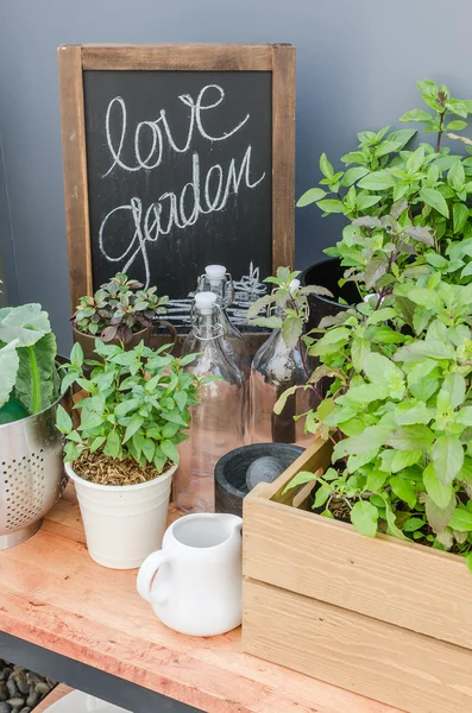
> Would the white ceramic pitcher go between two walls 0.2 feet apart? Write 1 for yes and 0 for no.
0
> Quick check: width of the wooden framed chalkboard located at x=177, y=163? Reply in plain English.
Around 1.1 feet across.
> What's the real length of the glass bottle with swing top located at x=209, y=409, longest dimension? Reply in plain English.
Probably 1.0 feet.
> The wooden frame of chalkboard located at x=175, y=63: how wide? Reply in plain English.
It's about 1.1 feet across.
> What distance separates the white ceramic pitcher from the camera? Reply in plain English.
That's 4.5 feet.
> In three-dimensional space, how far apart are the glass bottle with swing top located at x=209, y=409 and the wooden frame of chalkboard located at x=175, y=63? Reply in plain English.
Approximately 1.6 feet.
